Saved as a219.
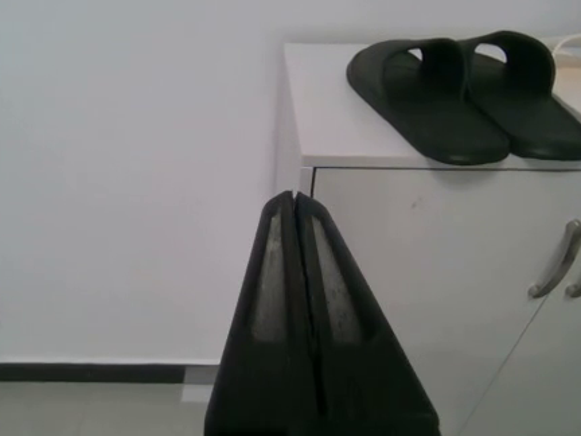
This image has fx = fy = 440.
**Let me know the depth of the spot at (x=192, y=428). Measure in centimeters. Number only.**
82.9

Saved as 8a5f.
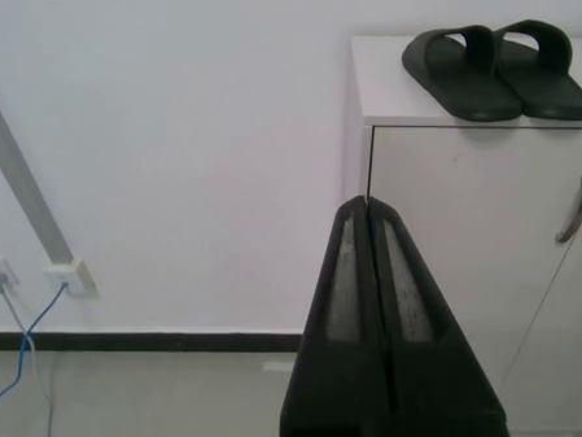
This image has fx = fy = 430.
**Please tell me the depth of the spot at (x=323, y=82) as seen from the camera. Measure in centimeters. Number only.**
61.2

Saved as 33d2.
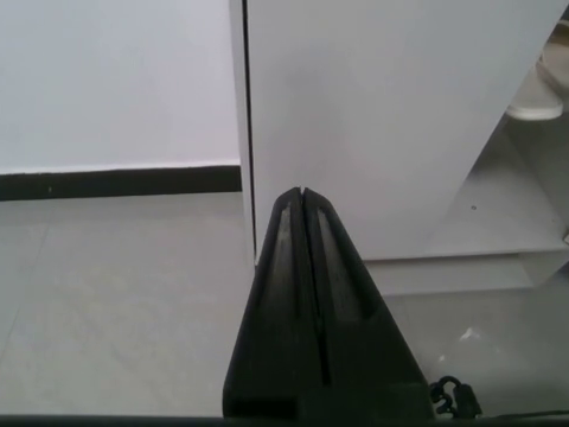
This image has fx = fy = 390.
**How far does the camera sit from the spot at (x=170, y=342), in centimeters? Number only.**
57.4

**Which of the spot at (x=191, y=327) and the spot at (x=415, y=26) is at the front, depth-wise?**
spot at (x=415, y=26)

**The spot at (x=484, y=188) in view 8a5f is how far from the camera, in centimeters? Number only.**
39.7

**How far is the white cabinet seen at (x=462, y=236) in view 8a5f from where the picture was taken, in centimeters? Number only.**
43.4

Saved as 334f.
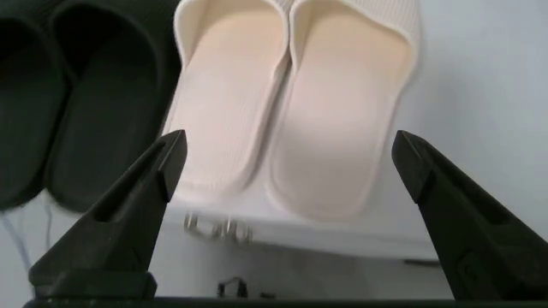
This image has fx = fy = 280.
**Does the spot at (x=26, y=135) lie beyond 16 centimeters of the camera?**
yes

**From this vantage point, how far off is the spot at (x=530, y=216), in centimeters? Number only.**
21.3

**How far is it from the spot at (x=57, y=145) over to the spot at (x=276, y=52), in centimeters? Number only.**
26.7

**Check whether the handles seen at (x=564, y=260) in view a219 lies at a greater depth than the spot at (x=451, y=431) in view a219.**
no

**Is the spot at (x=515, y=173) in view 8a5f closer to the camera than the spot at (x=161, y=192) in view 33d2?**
yes

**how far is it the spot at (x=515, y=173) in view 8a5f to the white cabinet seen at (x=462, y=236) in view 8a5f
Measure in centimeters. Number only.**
8.6

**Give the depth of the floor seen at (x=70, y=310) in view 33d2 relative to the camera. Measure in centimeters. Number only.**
59.1

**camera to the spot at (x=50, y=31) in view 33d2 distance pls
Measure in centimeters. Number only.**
49.3

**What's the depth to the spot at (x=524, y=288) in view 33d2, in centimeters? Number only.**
66.0

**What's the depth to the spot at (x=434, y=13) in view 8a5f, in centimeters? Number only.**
56.4

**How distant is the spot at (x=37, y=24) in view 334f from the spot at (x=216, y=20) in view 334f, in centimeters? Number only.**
20.7

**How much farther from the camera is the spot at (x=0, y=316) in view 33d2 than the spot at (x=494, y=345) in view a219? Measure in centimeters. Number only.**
11.7

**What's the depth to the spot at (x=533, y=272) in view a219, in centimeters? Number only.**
39.7

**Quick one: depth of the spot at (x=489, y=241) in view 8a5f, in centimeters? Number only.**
43.8

